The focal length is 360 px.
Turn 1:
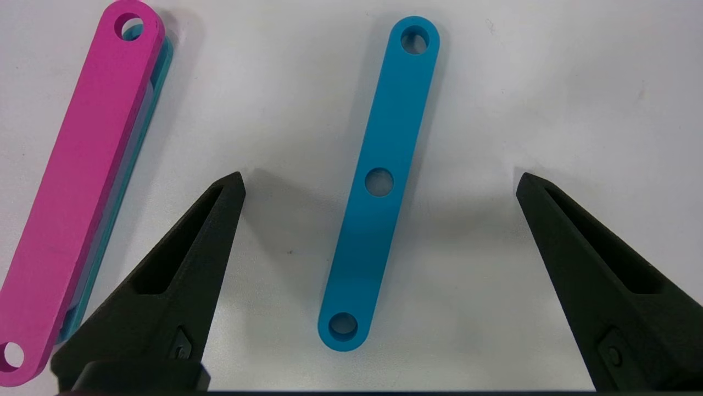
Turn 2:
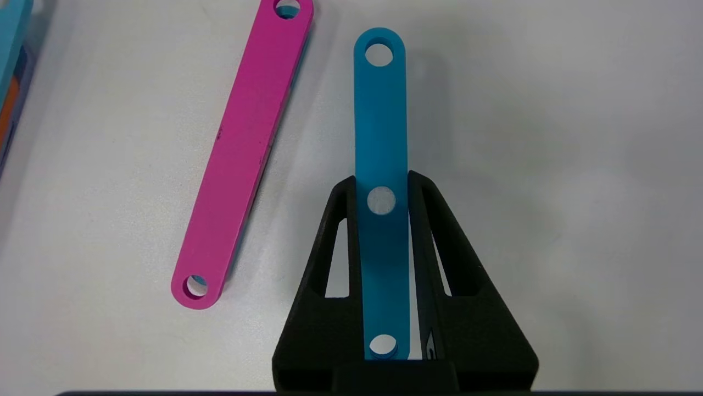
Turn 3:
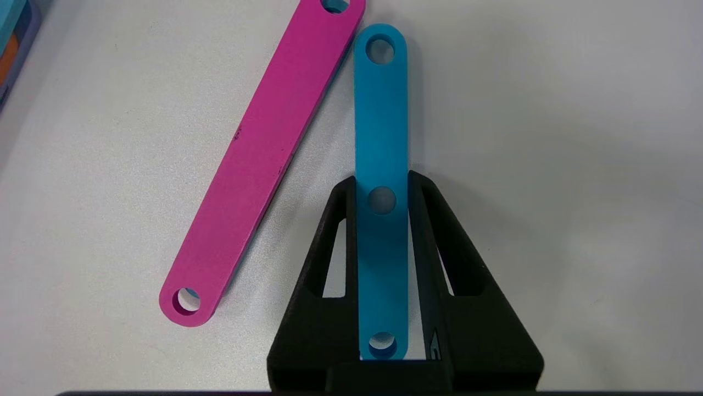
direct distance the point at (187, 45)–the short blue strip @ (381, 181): 8 centimetres.
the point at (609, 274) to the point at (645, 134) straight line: 5 centimetres.
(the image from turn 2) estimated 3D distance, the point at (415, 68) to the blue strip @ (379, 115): 3 centimetres.
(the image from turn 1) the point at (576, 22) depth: 12 centimetres.
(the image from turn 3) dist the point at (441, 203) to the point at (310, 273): 5 centimetres.
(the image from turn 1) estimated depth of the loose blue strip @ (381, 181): 12 centimetres.
